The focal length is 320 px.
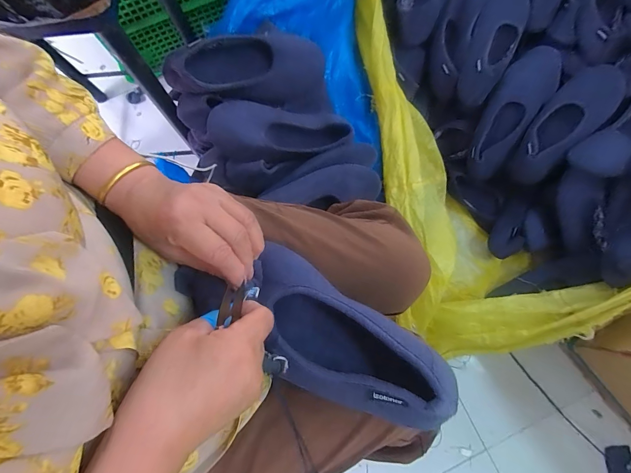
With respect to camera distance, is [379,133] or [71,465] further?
[379,133]

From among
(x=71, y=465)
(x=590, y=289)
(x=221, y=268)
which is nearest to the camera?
(x=71, y=465)

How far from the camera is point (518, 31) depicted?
0.690m

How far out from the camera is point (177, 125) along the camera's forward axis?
62.0 cm

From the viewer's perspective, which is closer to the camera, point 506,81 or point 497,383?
point 506,81

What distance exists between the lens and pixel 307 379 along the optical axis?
0.924 feet

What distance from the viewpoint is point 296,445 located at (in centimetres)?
29.3

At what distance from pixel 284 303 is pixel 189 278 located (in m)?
0.094

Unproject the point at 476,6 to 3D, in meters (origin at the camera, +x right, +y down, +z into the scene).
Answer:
(0.353, -0.507, 0.712)

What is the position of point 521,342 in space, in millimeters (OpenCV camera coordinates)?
(423, 218, 666)

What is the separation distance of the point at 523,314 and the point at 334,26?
73.9cm

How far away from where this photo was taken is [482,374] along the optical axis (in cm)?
77.6

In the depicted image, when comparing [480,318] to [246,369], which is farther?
[480,318]

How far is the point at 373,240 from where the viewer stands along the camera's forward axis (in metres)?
0.349

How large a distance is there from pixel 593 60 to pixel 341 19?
1.816 ft

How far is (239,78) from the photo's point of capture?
517 millimetres

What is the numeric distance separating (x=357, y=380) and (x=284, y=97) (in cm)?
47.3

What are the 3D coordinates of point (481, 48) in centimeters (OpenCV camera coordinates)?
(35.7, -40.4, 69.8)

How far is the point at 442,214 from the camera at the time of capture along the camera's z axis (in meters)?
0.707

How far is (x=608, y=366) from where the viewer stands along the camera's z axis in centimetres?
65.6

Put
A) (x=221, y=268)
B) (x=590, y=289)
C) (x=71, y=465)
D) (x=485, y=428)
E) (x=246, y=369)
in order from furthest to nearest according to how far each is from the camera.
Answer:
1. (x=485, y=428)
2. (x=590, y=289)
3. (x=221, y=268)
4. (x=246, y=369)
5. (x=71, y=465)

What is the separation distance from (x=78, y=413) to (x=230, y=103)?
48.0 centimetres

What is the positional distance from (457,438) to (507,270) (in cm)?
40.9
